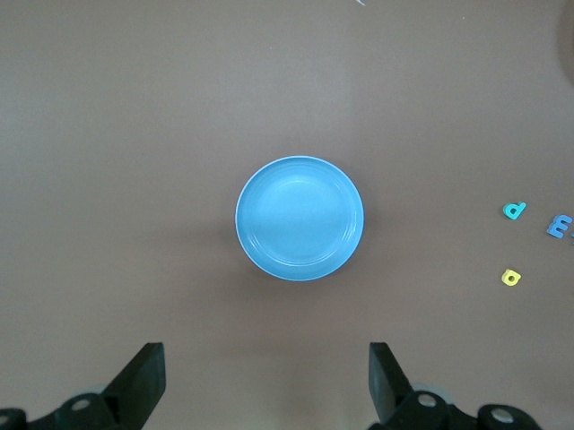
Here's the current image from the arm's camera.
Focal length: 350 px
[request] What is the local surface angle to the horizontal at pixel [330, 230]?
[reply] 5°
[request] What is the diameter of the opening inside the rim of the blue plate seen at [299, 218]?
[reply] 18.4 centimetres
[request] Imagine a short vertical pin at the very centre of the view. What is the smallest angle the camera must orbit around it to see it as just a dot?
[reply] 10°
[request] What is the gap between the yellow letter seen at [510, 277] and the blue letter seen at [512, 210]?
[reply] 8.7 centimetres
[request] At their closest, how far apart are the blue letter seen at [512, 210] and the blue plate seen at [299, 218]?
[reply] 23.2 centimetres
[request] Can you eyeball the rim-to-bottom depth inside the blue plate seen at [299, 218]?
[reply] 1.9 centimetres
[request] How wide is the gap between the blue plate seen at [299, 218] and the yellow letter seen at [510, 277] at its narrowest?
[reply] 26.0 centimetres
